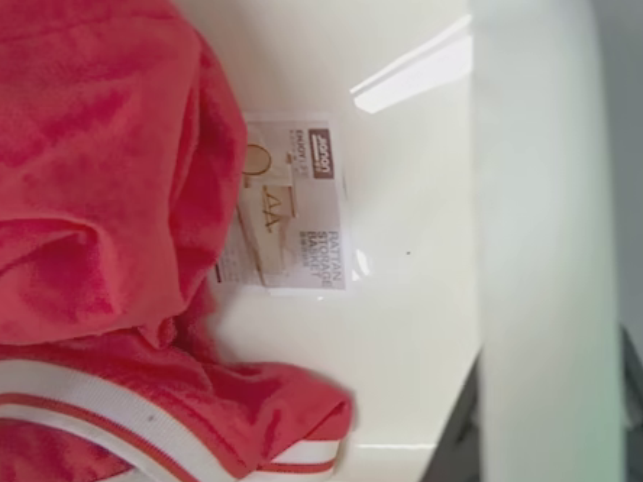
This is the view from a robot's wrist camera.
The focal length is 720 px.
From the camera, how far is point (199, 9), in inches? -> About 9.8 in.
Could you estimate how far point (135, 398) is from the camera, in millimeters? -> Approximately 230 mm.
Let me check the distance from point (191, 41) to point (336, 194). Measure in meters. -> Estimated: 0.061 m.
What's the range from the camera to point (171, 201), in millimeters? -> It's about 229 mm away.
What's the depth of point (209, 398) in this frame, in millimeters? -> Point (209, 398) sits about 237 mm away.
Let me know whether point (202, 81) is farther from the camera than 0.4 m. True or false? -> False.
